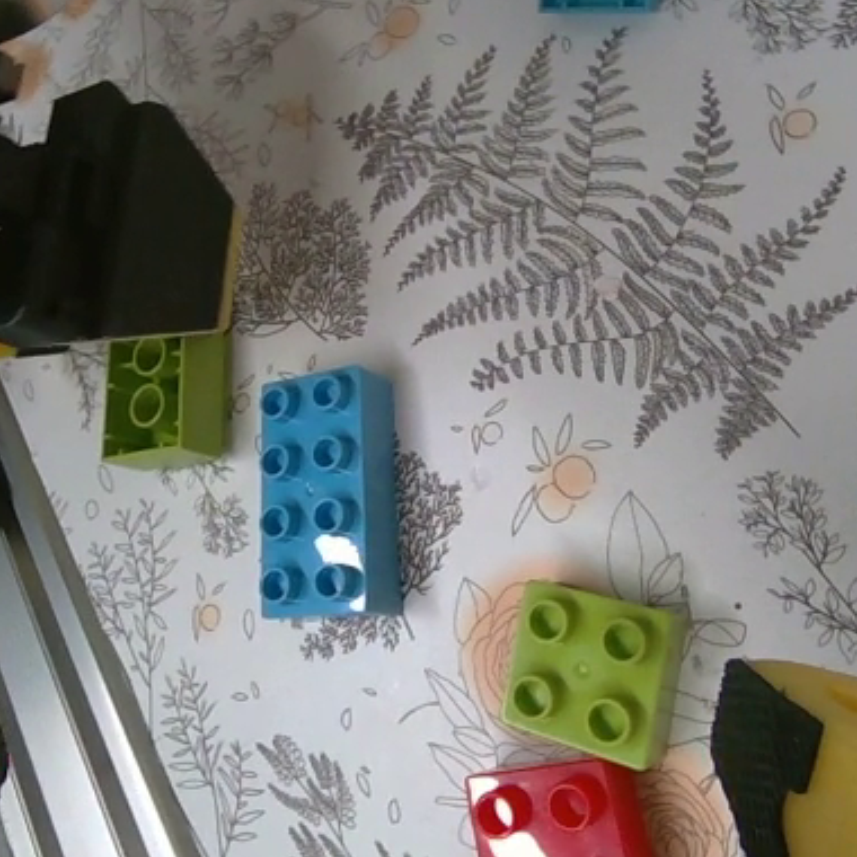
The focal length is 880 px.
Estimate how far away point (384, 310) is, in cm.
25.5
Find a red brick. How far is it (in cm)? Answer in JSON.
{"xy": [567, 842], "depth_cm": 17.7}
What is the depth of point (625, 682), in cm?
17.9
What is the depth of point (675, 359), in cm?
20.9
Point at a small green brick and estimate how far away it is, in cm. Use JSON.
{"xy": [594, 673], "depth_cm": 18.2}
